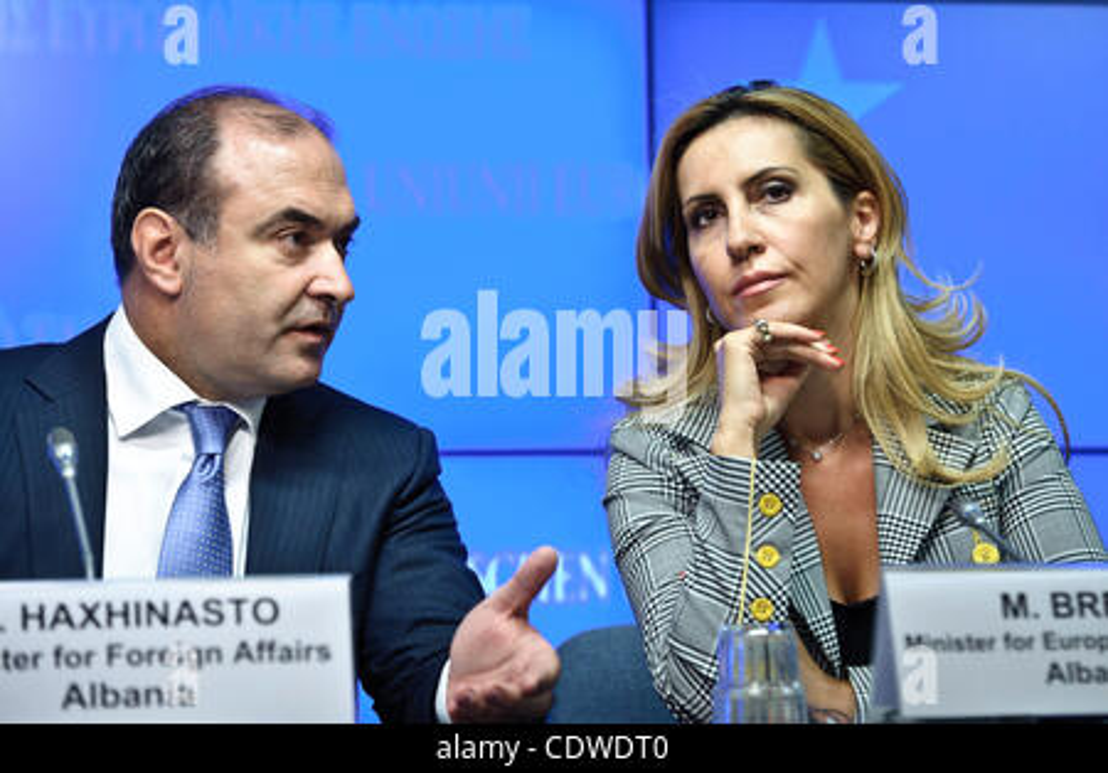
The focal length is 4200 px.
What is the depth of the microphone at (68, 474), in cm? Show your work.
Edges: (60, 427), (86, 579)
Real size across the view ≈ 10.1 cm
Apparent size = sqrt((86 - 60)^2 + (579 - 427)^2) = 154 px
Distance = focal length * real size / apparent size = 4200 * 10.1 / 154 = 275.5 cm
